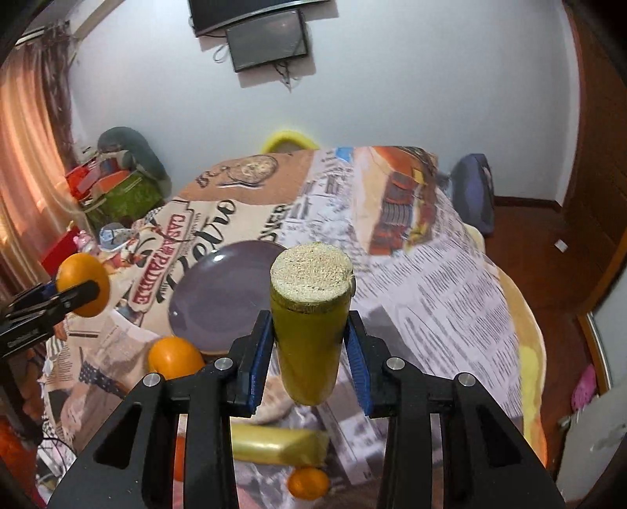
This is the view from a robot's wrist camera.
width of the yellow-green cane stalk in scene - 31 mm
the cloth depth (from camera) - 278 mm
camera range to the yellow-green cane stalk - 92 mm
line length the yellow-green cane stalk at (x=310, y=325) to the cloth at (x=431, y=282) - 244 mm
